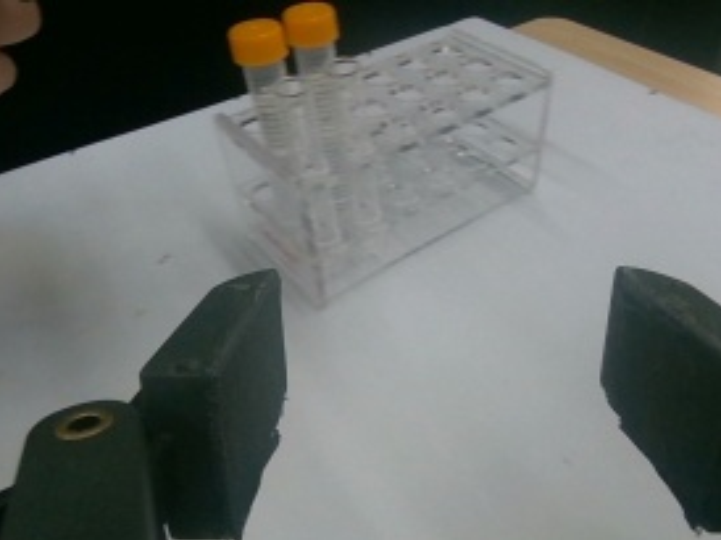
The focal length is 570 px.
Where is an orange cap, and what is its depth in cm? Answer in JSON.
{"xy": [322, 35], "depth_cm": 22.9}
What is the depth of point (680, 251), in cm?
30.3
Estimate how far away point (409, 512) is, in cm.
21.1
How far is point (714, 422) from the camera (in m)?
0.075
